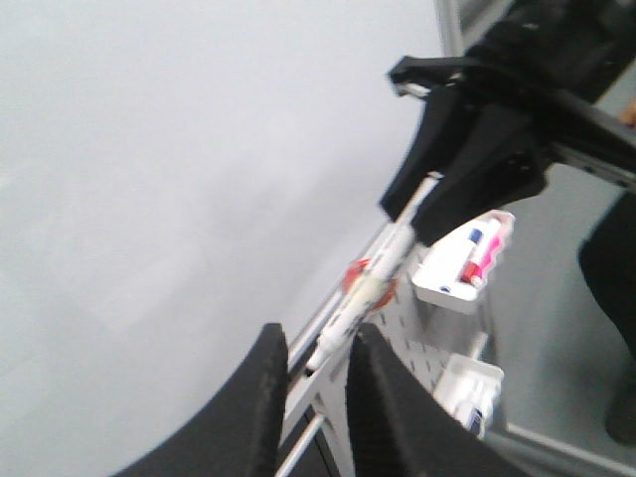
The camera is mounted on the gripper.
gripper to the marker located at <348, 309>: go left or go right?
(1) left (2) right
2
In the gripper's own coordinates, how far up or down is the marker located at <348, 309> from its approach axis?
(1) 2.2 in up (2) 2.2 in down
2
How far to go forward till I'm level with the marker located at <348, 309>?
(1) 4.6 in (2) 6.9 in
1
